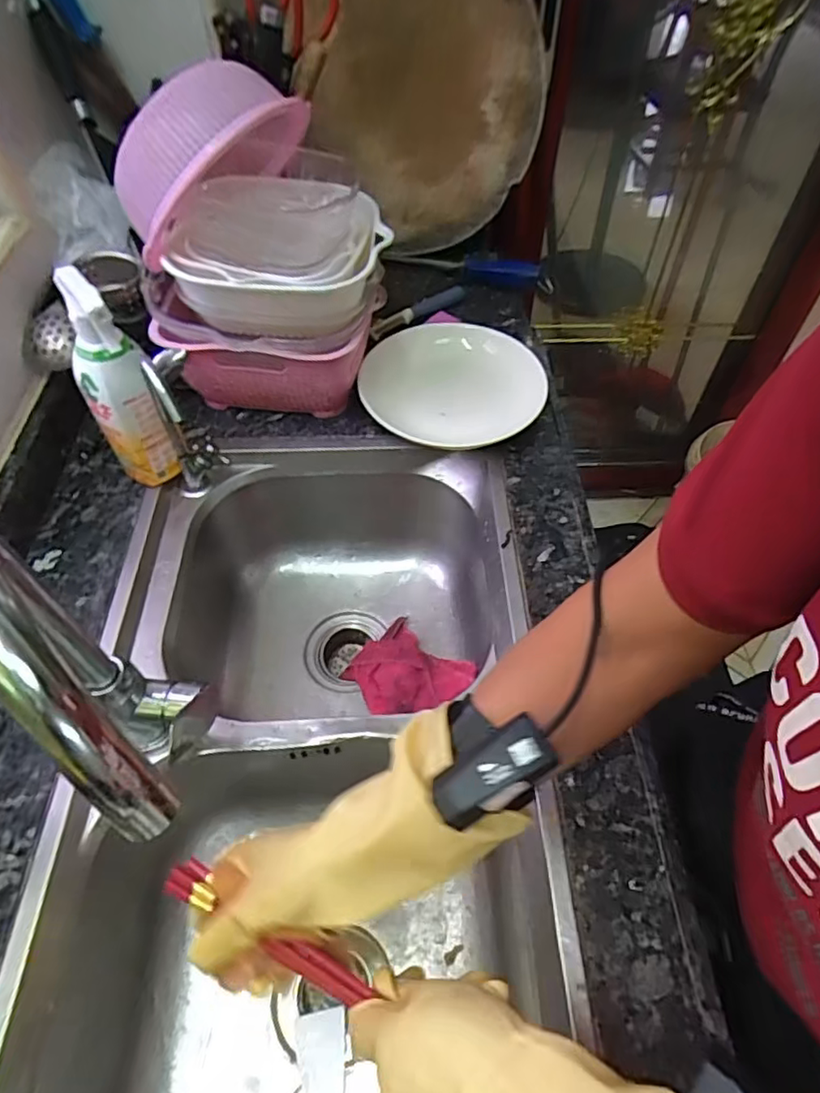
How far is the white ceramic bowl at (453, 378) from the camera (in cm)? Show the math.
Endpoints: (356, 386), (548, 386)
Actual span: about 23.9 cm
Span in pixels = 548 - 356 = 192 px
Focal length: about 600 px
Depth = focal length * actual span / span in pixels = 600 * 23.9 / 192 = 74.7 cm
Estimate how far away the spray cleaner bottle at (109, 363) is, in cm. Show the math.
Endpoints: (55, 268), (171, 480)
Actual span: about 23.2 cm
Span in pixels = sqrt((171 - 55)^2 + (480 - 268)^2) = 242 px
Depth = focal length * actual span / span in pixels = 600 * 23.2 / 242 = 57.5 cm
